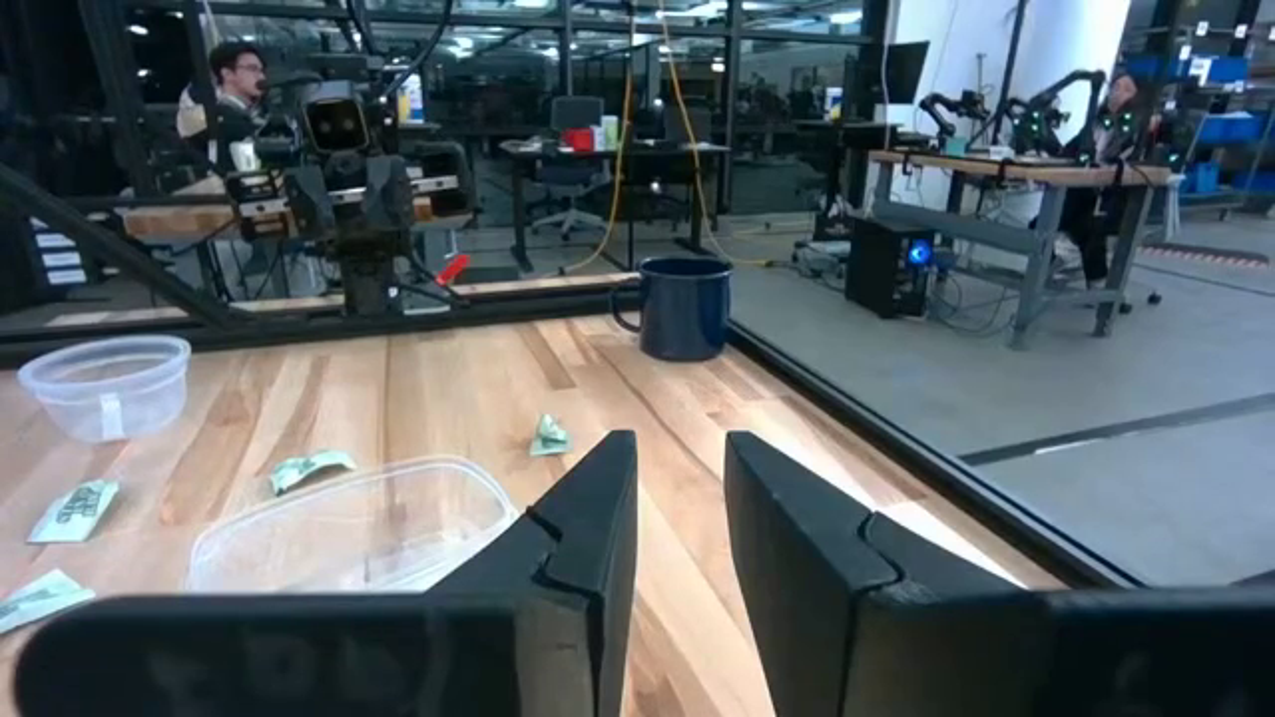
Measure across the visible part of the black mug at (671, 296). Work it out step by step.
Real size ≈ 10.9 cm
Endpoints: (671, 257), (671, 359)
Size in pixels = 359 - 257 = 102 px
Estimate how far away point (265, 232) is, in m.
0.52
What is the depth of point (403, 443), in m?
0.49
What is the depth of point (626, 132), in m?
3.69
